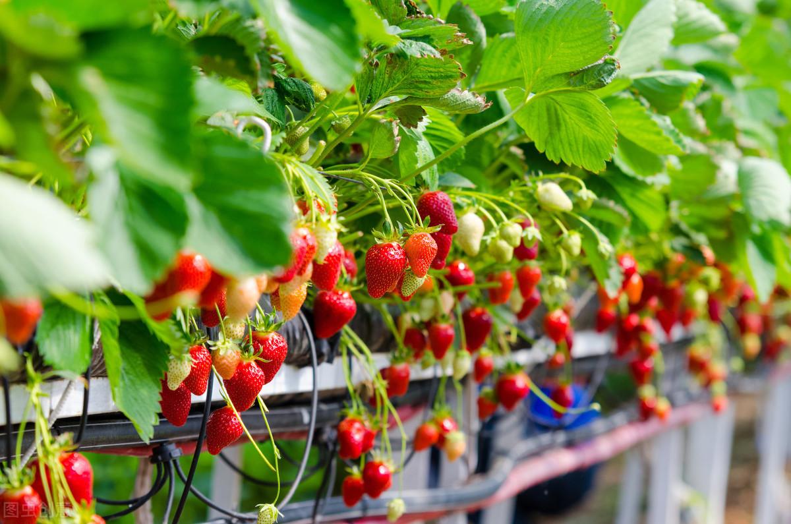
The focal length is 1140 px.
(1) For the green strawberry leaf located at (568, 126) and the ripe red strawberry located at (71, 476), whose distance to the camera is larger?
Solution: That would be the green strawberry leaf.
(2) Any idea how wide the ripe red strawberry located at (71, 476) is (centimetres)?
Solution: It measures about 3.3 centimetres.
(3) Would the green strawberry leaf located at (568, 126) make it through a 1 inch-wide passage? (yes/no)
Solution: No.
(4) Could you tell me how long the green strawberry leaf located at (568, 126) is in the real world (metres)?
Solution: Best guess, 0.091 metres.
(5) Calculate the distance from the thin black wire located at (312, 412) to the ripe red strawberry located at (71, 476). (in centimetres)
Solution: Straight line: 24.9 centimetres.
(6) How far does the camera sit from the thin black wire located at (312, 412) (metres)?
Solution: Approximately 0.910 metres.
